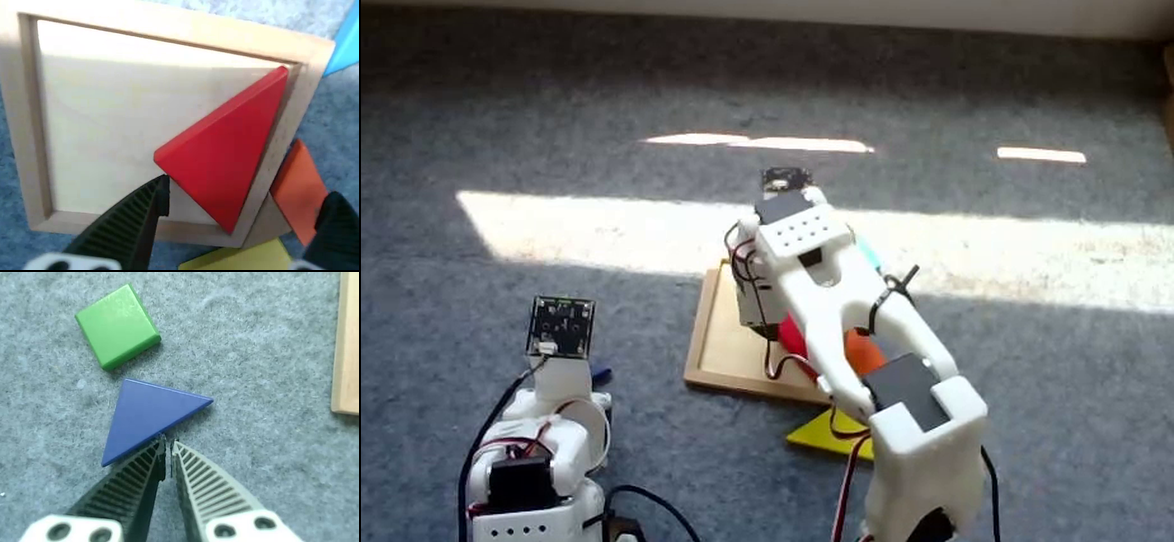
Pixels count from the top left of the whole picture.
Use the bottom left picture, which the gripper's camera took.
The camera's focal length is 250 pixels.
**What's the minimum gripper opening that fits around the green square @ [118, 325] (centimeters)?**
3.5cm.

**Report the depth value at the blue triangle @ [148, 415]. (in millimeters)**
127mm.

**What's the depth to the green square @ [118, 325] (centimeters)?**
13.4cm.

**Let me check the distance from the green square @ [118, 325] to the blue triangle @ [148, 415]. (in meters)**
0.051m.

